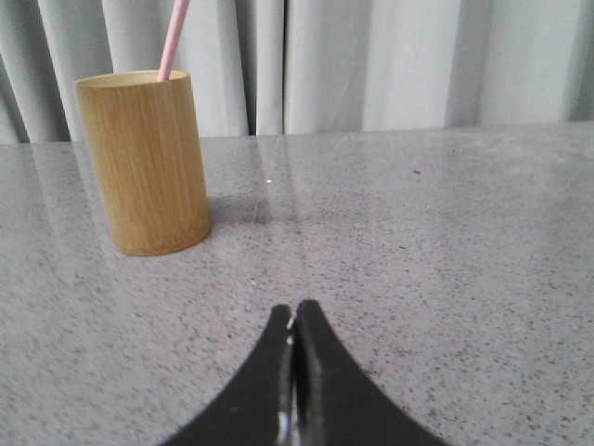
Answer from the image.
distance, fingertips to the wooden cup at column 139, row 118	0.239 metres
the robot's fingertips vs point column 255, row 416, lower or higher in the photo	higher
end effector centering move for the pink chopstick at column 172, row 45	left 0.084 metres, up 0.067 metres
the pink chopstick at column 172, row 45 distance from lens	0.301 metres
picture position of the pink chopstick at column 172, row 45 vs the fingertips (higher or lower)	higher
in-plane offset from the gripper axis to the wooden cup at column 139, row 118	left 0.108 metres, up 0.022 metres
